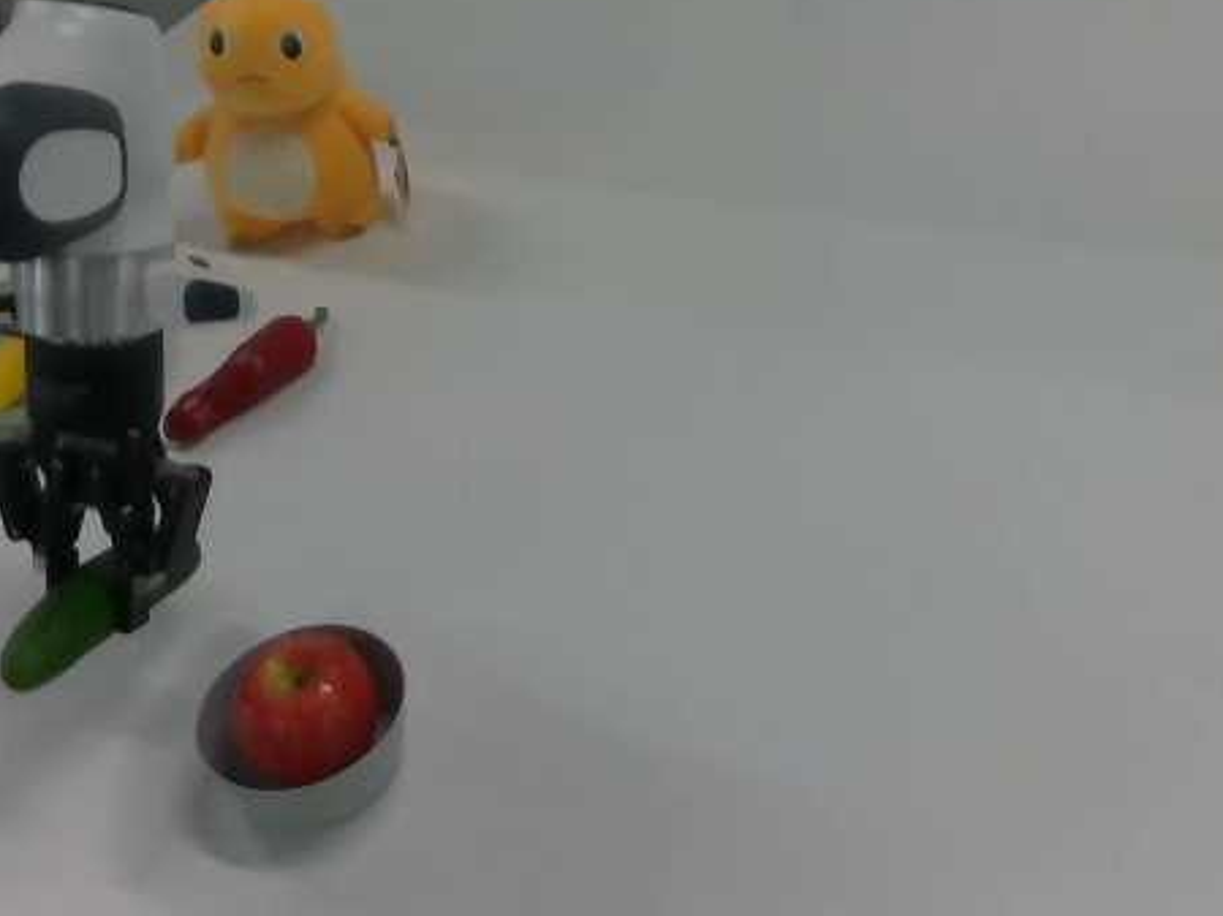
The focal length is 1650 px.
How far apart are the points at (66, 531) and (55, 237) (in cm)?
23.1
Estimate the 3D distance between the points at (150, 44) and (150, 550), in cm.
28.3
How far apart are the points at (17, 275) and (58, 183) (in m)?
0.105
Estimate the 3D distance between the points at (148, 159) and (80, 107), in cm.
6.5
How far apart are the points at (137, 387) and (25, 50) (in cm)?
19.8
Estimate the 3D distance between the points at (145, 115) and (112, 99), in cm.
2.5
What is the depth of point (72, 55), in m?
0.842
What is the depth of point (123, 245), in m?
0.885
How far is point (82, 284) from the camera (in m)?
0.879
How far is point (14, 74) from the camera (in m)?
0.810
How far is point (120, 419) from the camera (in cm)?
91.0
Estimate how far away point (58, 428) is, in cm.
90.4
